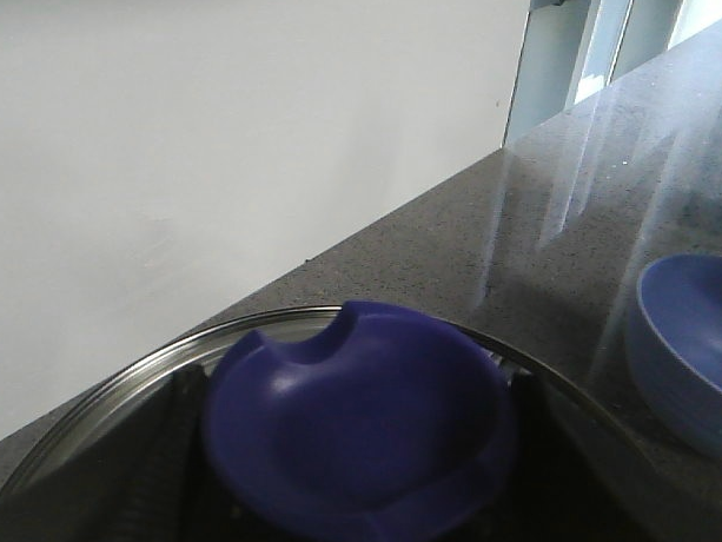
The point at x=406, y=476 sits 11.2 centimetres from the camera.
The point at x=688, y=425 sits 35.4 centimetres from the camera.
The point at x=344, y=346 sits 13.0 centimetres from the camera.
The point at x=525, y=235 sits 56.3 centimetres from the camera.
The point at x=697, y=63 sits 106.1 centimetres from the camera.
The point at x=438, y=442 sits 11.7 centimetres from the camera.
